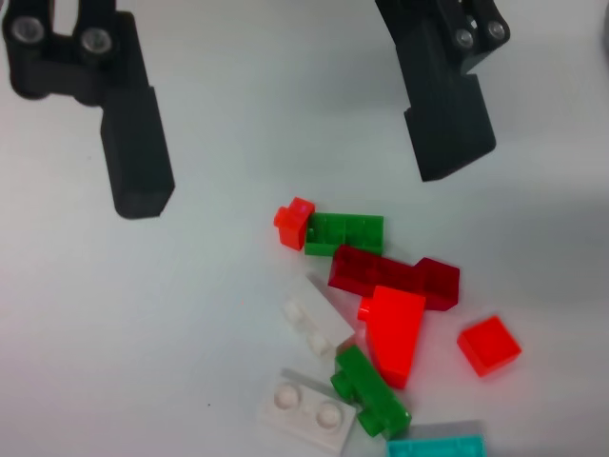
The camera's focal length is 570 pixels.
Operator: Compare the depth of the spot at (15,268) and the spot at (266,69); which is closer to the camera?
Robot: The spot at (15,268).
Operator: Does the spot at (346,302) or the spot at (373,122) sit farther from the camera?
Robot: The spot at (373,122).
Operator: Okay, how far behind the spot at (442,88) does the spot at (127,254) sit? Roughly is fine.
Robot: 4 inches.
Operator: Distance of the spot at (266,69) relative to the spot at (127,254)? Roughly is fine.
Robot: 5 inches.
Operator: In this picture, how far from the camera is the spot at (176,48)? Roughly is fine.
Robot: 12 inches.
Operator: Not the pixel distance, the real one: how far is the spot at (176,48) from the spot at (373,122)? Roughly is fine.
Robot: 5 inches.
